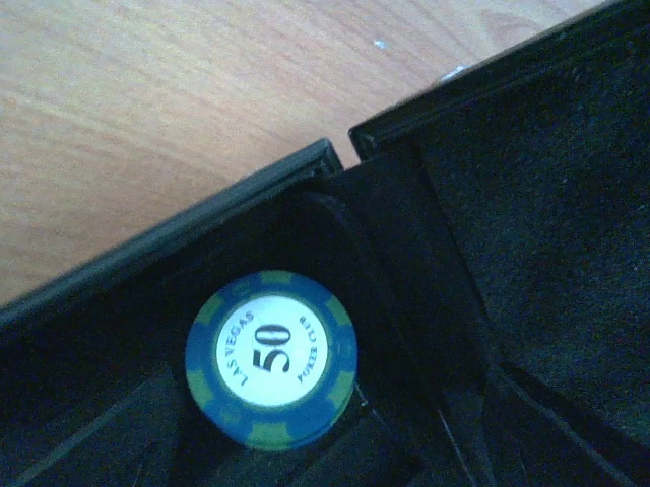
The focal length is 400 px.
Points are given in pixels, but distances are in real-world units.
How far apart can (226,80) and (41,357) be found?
0.083 metres

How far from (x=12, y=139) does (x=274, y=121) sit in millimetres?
63

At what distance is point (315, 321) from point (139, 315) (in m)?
0.043

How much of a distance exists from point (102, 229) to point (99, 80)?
0.036m

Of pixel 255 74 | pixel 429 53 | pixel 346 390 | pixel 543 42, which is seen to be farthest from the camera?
pixel 429 53

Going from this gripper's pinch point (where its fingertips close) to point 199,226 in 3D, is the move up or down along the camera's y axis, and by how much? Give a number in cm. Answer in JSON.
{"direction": "up", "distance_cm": 3.8}

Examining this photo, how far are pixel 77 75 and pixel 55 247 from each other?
41mm

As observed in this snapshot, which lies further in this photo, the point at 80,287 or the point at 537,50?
the point at 80,287

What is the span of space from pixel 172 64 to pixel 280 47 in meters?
0.032

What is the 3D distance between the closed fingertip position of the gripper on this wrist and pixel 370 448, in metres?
0.037

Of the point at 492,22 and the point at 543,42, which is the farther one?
the point at 492,22

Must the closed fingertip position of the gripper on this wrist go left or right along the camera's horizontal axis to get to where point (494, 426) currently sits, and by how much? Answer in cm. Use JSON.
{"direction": "right", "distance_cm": 3.7}

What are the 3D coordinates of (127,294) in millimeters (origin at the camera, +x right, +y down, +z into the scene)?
(-48, 13, 96)

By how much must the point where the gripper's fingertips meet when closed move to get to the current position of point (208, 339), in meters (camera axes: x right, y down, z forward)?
(-0.028, -0.012, -0.004)

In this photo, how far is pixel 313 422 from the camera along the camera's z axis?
86 mm

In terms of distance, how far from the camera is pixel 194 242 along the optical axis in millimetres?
101

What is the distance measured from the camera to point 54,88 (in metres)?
0.092

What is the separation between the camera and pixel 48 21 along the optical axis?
0.091 meters

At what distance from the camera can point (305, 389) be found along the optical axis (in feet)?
0.289

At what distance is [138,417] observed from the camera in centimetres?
7.7

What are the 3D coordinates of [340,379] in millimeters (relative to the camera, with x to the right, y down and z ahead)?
(3, 31, 91)

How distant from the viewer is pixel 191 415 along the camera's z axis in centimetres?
10.0

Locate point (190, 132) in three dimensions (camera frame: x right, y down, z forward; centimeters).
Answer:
(-3.6, -3.0, 10.6)

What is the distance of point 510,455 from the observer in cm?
8.2

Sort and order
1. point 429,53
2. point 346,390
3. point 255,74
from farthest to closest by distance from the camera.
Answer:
point 429,53, point 255,74, point 346,390

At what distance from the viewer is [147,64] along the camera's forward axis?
10.1 centimetres

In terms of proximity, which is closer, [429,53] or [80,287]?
[80,287]
